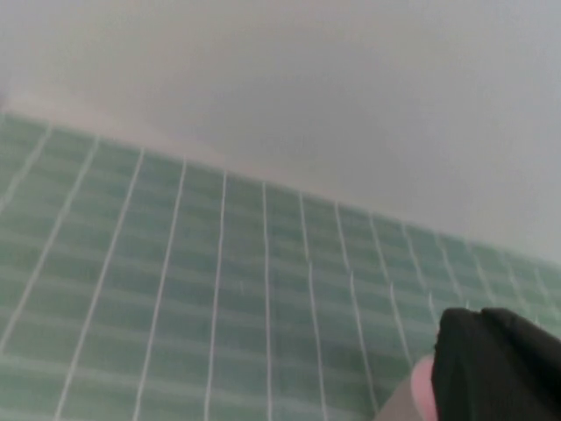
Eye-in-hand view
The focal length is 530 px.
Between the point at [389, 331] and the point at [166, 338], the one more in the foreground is the point at [166, 338].
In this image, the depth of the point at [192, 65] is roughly 502 millimeters.
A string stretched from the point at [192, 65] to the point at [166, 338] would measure 260 millimeters.
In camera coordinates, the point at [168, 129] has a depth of 543 millimeters.
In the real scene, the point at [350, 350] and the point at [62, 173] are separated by 286 millimeters, point to point.
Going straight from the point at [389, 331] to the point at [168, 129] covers 293 millimeters.
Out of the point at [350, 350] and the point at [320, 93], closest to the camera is the point at [350, 350].
